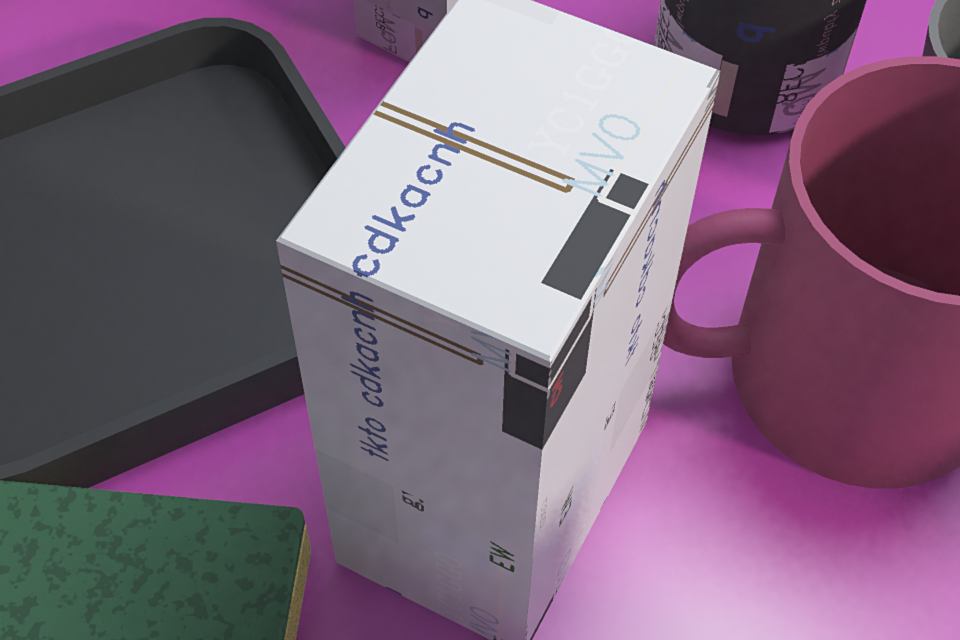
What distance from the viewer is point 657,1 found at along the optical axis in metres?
0.58

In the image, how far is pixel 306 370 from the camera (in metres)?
0.34

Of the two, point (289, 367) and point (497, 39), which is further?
point (289, 367)

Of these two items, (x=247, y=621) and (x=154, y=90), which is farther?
(x=154, y=90)

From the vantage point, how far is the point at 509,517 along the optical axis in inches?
13.90

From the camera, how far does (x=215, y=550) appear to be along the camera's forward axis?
0.41 metres

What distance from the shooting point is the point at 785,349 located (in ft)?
1.40

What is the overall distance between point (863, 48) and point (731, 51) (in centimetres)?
9.2

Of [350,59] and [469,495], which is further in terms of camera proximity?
[350,59]

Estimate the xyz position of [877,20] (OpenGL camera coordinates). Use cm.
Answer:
(15.9, 12.0, -57.2)

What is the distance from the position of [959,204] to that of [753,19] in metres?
0.09

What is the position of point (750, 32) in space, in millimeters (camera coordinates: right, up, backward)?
(92, 98, -489)

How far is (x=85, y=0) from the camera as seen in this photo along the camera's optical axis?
0.57 metres

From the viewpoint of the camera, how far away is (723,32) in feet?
1.62

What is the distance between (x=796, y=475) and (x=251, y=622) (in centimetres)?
17.9

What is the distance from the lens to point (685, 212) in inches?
14.45

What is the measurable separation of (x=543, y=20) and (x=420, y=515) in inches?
5.24

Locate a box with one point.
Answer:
[493,302]
